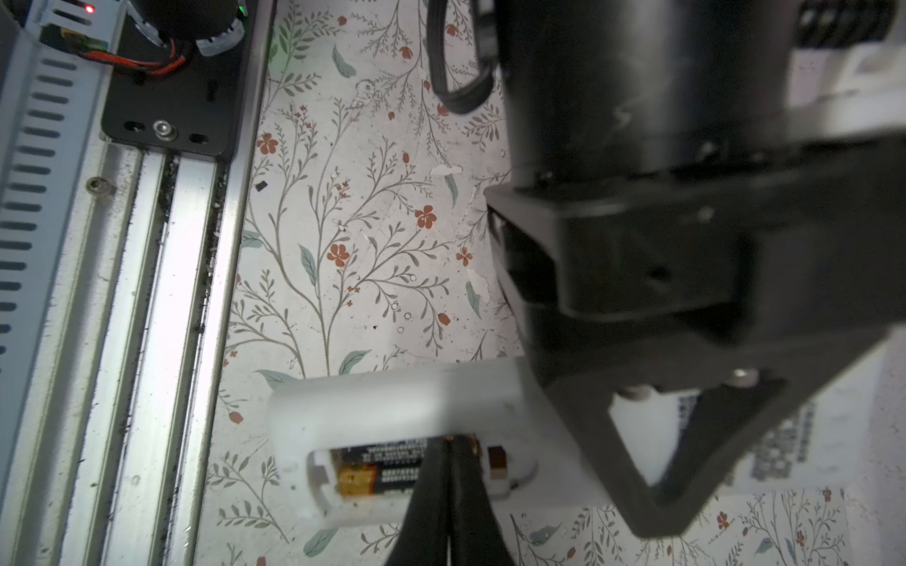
- fingertips to the remote control at (401,397) along approach axis: 0.3 inches
- the batteries at (387,465) left or right of hand: Left
- the remote control at (401,397) left/right from fingers: 0.5 inches left
- the remote control at (401,397) up/down from approach axis (gripper frame): 0.6 inches up
- the batteries at (387,465) vertical alignment error from the tool axis, hand camera: 0.3 inches down
